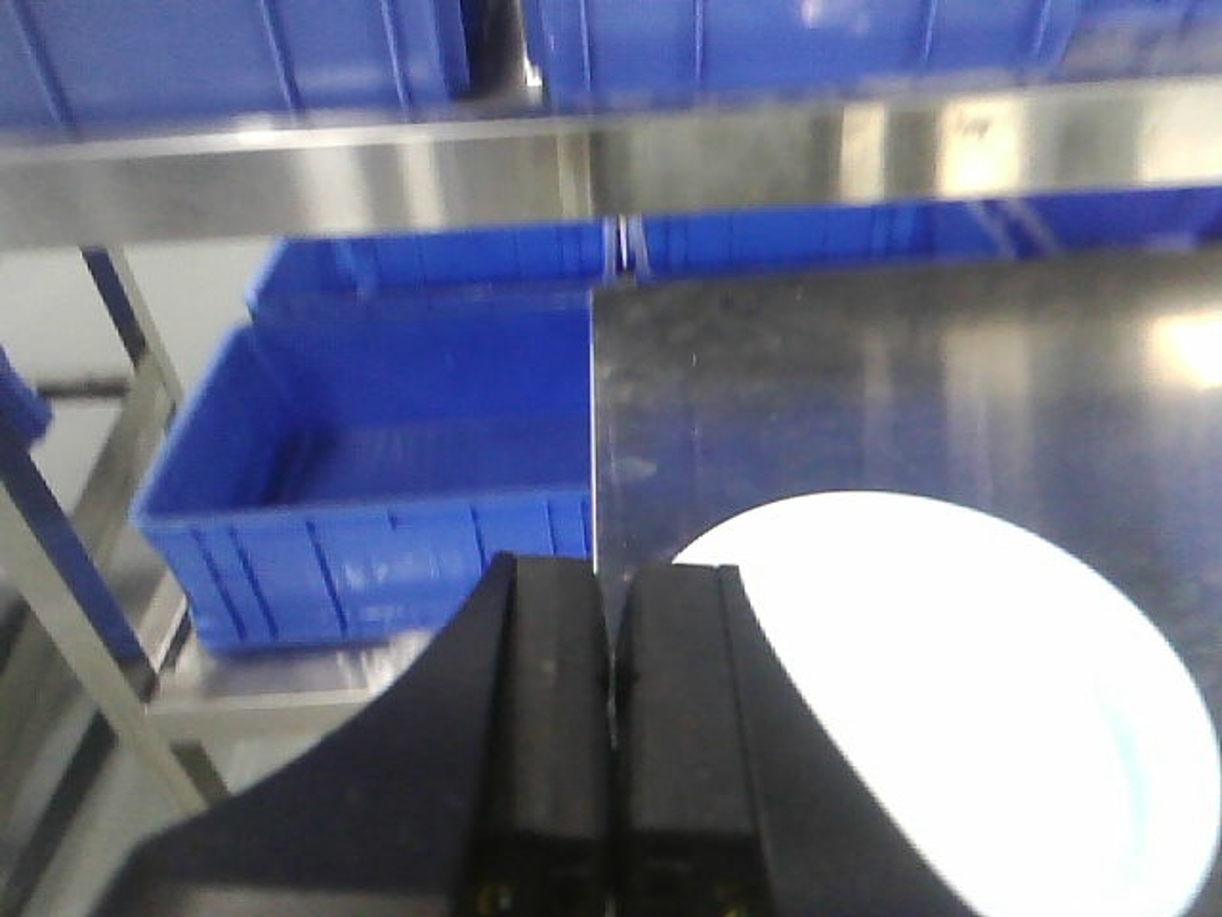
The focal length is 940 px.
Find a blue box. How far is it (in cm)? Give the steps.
Location: (604, 52)
Edges: (531, 53), (1060, 53)
Size in pixels = 1060 − 531 = 529 px
Physical size ≈ 31.0 cm
Distance = focal length × physical size ÷ size in pixels = 940 × 31.0 ÷ 529 = 55.1 cm
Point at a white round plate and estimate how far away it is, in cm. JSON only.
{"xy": [1003, 698], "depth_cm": 32.8}
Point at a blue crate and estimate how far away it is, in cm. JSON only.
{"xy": [340, 478], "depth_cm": 111.6}
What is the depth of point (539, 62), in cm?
56.5
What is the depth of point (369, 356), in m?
1.113
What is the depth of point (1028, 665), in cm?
33.8
